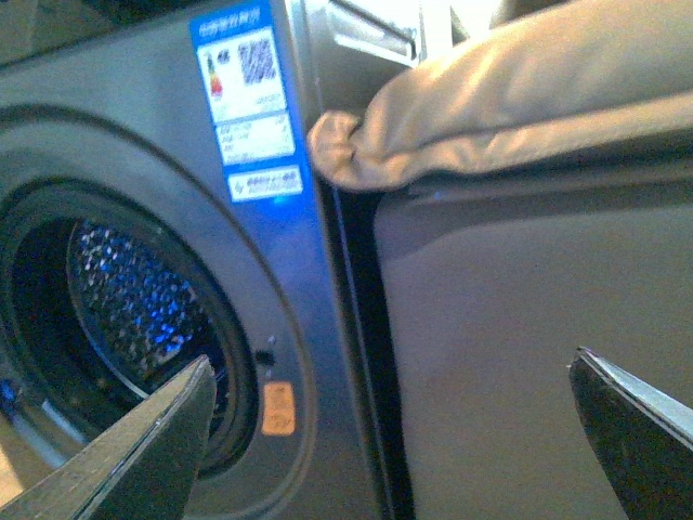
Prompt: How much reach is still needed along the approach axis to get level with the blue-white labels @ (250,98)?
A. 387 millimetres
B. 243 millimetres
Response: B. 243 millimetres

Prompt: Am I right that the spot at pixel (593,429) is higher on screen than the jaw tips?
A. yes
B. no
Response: B. no

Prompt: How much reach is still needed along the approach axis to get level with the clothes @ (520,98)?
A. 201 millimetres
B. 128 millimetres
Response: A. 201 millimetres

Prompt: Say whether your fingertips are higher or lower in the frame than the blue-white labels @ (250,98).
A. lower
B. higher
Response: A. lower

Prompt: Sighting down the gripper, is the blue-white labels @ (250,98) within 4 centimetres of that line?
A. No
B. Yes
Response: A. No

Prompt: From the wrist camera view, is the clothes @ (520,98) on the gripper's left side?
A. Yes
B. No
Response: B. No

